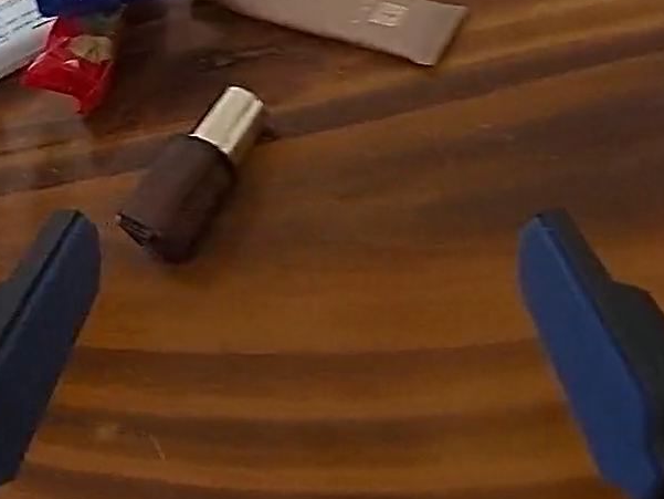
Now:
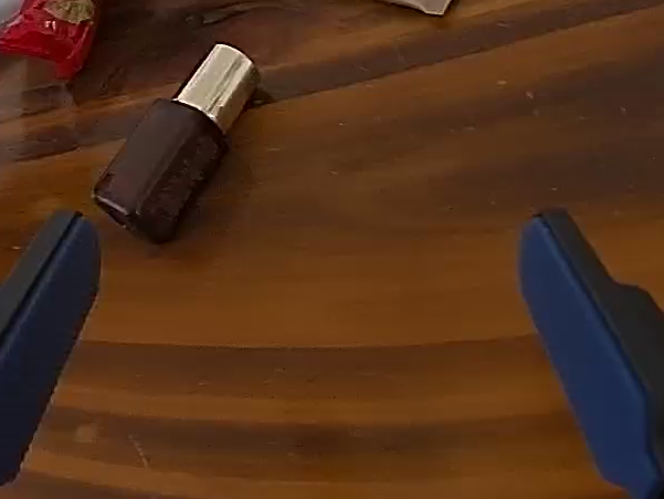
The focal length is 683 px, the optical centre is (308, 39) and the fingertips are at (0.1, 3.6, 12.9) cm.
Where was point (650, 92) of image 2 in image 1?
[615, 134]
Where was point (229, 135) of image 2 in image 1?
[240, 167]
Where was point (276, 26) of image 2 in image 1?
[282, 70]
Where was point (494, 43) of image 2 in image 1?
[479, 91]
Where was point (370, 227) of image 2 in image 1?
[366, 249]
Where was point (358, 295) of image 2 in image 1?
[354, 308]
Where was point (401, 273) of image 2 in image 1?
[392, 289]
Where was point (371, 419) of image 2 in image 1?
[363, 415]
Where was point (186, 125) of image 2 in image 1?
[202, 158]
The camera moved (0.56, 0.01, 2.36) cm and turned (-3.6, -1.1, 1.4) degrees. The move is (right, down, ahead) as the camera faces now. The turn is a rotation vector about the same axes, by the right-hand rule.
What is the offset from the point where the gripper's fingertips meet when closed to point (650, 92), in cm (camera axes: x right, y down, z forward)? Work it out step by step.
Match in image 1: (615, 134)
Lens distortion: too large to triangulate
Depth ≈ 15.9 cm
Right of the camera ≈ 8.8 cm
Down from the camera ≈ 1.3 cm
Offset = (right, down, depth) − fingertips = (8.8, 1.3, 15.9) − (0.1, 3.6, 12.9) = (8.7, -2.3, 3.0) cm
Would the fingertips close on that exact spot? no
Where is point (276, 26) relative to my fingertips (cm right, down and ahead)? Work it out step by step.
Match in image 1: (282, 70)
Lens distortion: small
With the camera's turn undone = (282, 70) rotated by (3.6, 1.1, -1.4) degrees = (295, 28)
Parallax in x = 295 − 276 = 19 px
Pixels from centre = 295 − 308 = -13 px
Depth = (focal length × move right − pixels from centre × move ahead) / parallax = (683 × 0.56 − (-13) × 2.36) / 19 = (382.48 − (-30.68)) / 19 = 413.16 / 19 = 21.7 cm
Right of the camera = (x − centre x) × depth / focal length = (276 − 308) × 21.7 / 683 = -1.0 cm
Down from the camera = (y − centre y) × depth / focal length = (26 − 39) × 21.7 / 683 = -0.4 cm
Offset = (right, down, depth) − fingertips = (-1.0, -0.4, 21.7) − (0.1, 3.6, 12.9) = (-1.1, -4.0, 8.8) cm
Would the fingertips close on that exact spot? no
